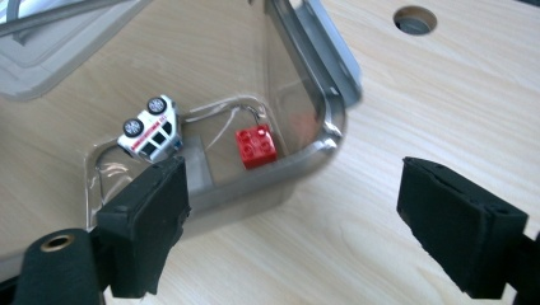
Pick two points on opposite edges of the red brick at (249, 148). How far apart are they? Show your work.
Real size ≈ 3.1 cm
Edges: (238, 152), (271, 141)
Size in pixels = √((271 − 238)² + (152 − 141)²) = 35 px
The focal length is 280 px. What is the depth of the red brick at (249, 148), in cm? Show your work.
Distance = focal length × real size ÷ size in pixels = 280 × 3.1 ÷ 35 = 24.8 cm
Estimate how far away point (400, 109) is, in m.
0.281
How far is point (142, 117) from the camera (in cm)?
24.2
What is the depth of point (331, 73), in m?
0.160
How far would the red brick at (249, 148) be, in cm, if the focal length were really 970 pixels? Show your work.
Distance = focal length × real size ÷ size in pixels = 970 × 3.1 ÷ 35 = 85.9 cm
